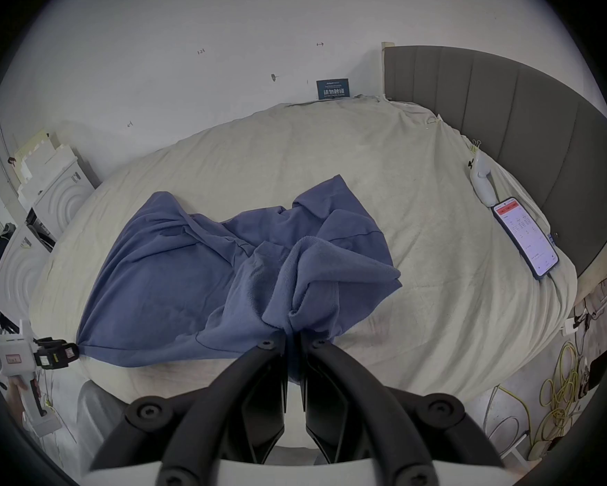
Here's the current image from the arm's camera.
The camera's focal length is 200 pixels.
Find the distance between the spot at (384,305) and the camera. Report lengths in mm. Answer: Close to 203 mm.
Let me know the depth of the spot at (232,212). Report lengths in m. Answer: Somewhere near 0.340 m.
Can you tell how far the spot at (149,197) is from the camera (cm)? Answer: Around 45.7 cm.
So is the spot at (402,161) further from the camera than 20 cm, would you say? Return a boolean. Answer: True
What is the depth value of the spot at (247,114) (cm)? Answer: It's roughly 93.5 cm from the lens.
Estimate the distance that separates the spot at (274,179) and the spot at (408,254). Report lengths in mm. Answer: 287 mm or so.
